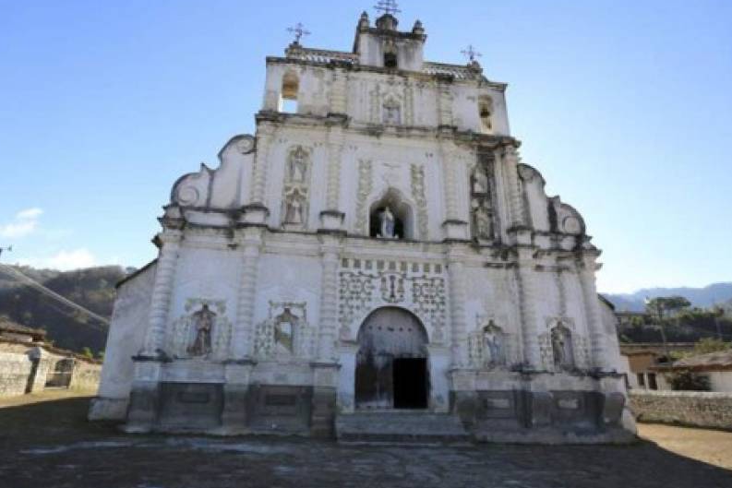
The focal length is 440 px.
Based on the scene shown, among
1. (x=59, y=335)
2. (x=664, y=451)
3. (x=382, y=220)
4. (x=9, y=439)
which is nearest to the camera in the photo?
(x=9, y=439)

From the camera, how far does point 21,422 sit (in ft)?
42.8

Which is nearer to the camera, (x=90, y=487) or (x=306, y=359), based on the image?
(x=90, y=487)

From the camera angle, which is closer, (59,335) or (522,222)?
(522,222)

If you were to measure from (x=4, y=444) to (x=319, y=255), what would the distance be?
957 cm

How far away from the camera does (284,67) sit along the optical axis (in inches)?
728

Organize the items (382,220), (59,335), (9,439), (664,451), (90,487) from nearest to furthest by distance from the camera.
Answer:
(90,487), (9,439), (664,451), (382,220), (59,335)

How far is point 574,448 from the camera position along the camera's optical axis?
13.6m

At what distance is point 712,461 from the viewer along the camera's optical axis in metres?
11.2

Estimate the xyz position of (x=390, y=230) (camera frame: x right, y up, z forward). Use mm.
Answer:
(927, 567, 17088)

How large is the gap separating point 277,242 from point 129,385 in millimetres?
6852

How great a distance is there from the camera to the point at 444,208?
1735cm

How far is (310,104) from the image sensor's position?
18090 millimetres

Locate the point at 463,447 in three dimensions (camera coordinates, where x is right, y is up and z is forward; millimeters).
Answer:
(2760, -5726, 12708)

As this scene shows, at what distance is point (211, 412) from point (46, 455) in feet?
16.8

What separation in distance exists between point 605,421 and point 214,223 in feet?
49.4

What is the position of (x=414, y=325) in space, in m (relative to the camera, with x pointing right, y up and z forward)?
(1.73, -2.89, 16.06)

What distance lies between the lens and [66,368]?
25.8 m

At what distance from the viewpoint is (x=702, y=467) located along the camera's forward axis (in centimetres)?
1045

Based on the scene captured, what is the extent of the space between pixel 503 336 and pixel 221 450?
395 inches

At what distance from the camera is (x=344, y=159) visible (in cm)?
1739

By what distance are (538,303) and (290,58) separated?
14.2 metres

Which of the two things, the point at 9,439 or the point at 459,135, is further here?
the point at 459,135
